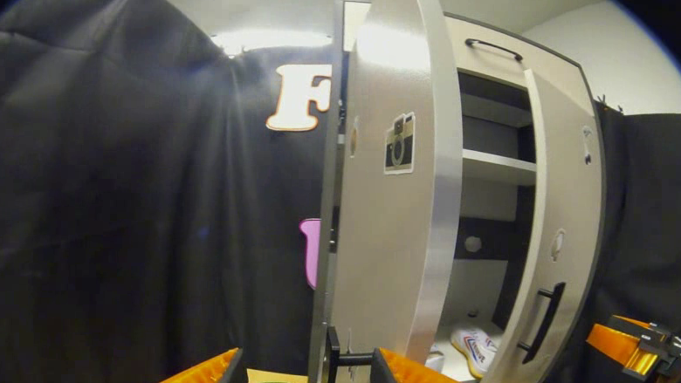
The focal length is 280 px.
> What is the depth value of the shoes @ (x=474, y=347)? A rough figure will do.
45 cm
> What's the distance to the spot at pixel (x=206, y=233) from the camera position? A rough figure will do.
82 cm
> I want to know how far the spot at pixel (x=481, y=161) is from the camera. A rough figure will do.
40 cm
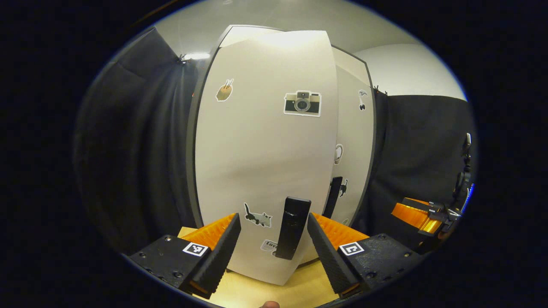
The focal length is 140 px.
> What is the depth value of the spot at pixel (x=177, y=150)? A rough figure will do.
71 cm
> What's the distance to the spot at pixel (x=185, y=170) from the camera position? A rough figure will do.
74 cm
> I want to know how far the spot at pixel (x=181, y=83) is from the camera. A rough figure will do.
63 cm
